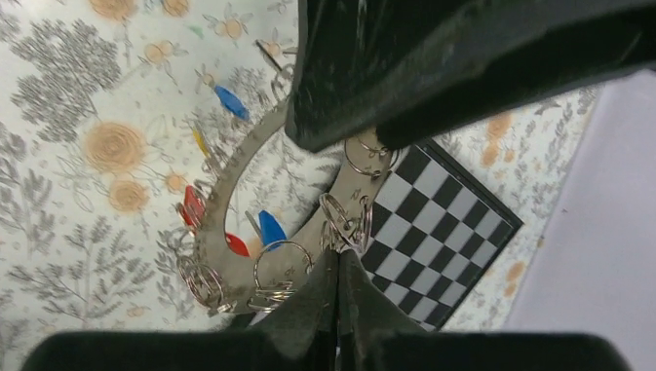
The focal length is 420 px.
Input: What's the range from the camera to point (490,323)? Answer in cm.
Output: 71.8
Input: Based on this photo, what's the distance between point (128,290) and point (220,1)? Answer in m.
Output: 0.259
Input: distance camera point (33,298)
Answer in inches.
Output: 13.6
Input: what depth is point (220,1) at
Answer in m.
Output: 0.315
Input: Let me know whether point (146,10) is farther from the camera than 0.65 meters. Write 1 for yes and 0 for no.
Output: 0
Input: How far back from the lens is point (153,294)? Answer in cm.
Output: 39.3
